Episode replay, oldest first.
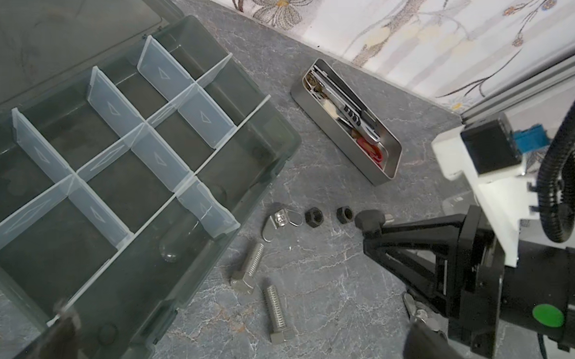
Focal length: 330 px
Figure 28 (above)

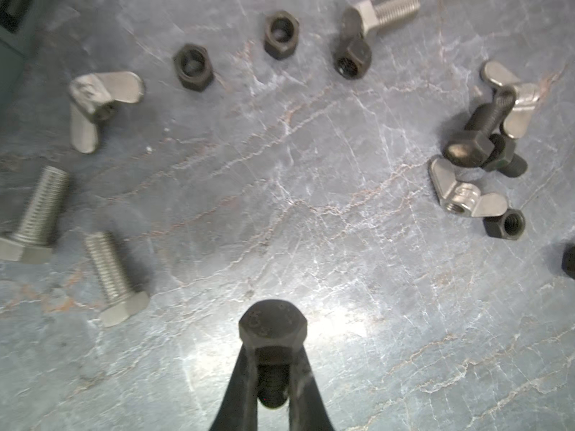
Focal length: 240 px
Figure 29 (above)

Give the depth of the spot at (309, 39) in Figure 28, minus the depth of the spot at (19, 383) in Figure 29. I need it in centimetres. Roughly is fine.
47 centimetres
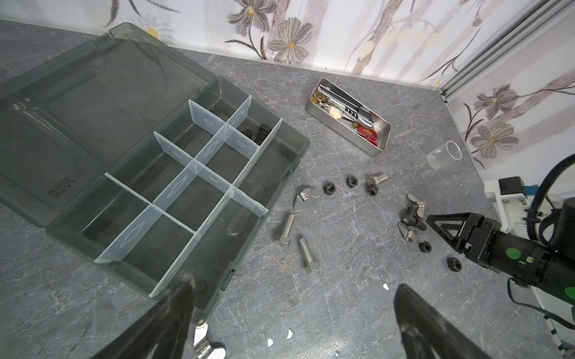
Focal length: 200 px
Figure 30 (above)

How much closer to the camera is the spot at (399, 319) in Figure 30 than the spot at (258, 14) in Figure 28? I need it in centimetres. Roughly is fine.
45 centimetres
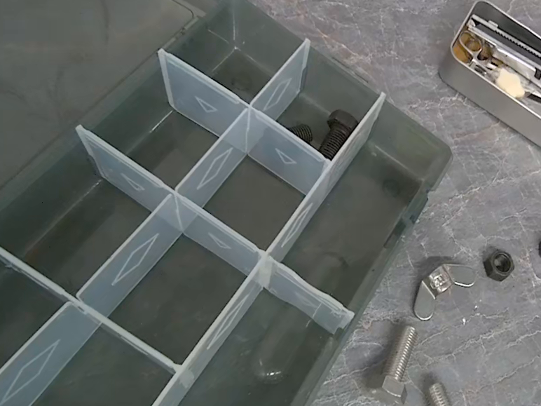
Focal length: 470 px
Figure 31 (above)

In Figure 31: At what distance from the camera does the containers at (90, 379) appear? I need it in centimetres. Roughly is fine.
30 centimetres
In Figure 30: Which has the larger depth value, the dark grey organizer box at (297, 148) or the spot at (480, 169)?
the spot at (480, 169)
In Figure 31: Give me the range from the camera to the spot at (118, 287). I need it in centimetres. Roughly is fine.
31 centimetres
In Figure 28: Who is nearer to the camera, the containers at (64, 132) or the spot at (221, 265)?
the containers at (64, 132)
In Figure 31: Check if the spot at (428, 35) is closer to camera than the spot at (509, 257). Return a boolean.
false
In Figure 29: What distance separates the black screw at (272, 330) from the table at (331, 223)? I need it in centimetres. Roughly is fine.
10 centimetres
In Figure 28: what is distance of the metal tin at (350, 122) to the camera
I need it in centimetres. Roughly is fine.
55 centimetres
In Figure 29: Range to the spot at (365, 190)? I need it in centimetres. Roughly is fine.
17 centimetres
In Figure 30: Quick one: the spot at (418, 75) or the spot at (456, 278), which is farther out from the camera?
the spot at (418, 75)
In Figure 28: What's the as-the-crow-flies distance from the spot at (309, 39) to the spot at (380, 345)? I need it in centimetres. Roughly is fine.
47 centimetres
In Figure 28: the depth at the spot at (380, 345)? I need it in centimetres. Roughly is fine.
44 centimetres
